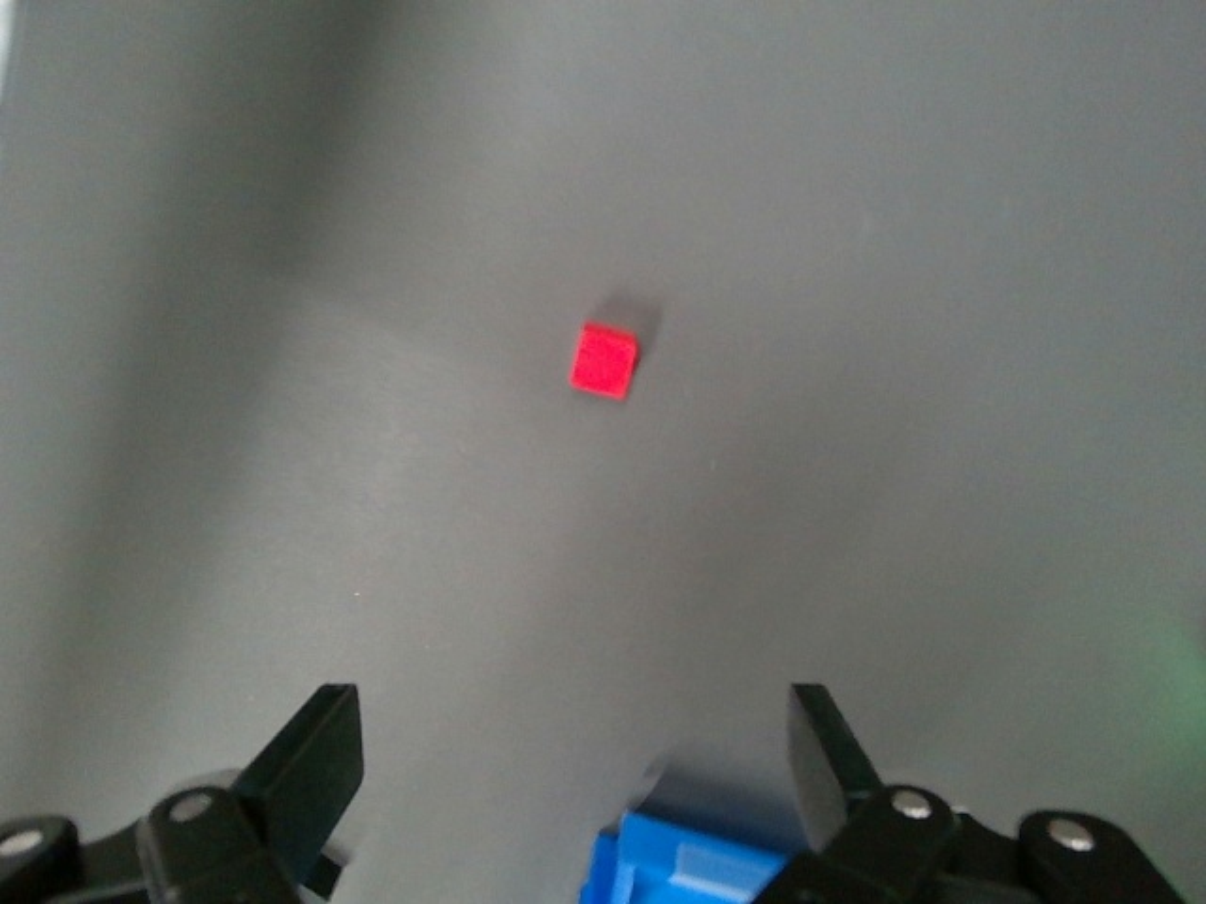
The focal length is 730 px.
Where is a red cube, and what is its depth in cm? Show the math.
Pixel: (605, 358)
Opposite edges: (595, 394), (613, 329)
Apparent size = √((613 - 595)² + (394 - 329)²) = 67 px
Physical size ≈ 4.5 cm
Distance from the camera = focal length × physical size / apparent size = 730 × 4.5 / 67 = 49.0 cm
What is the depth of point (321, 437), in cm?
51.5
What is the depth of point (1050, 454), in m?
0.512
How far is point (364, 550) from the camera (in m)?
0.547
